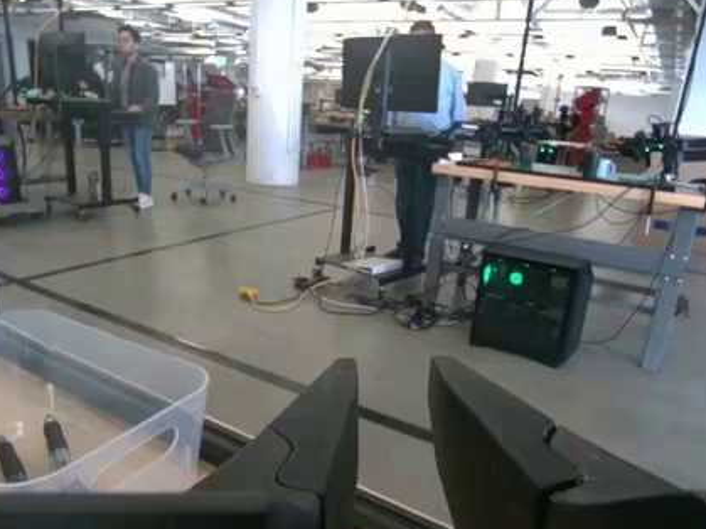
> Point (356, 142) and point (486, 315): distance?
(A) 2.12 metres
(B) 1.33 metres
B
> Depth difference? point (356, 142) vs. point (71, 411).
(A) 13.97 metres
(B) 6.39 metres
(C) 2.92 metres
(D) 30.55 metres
C
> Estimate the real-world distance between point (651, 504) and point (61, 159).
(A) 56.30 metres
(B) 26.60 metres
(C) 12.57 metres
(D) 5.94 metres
D
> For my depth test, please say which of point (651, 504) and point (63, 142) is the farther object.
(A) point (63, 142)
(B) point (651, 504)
A
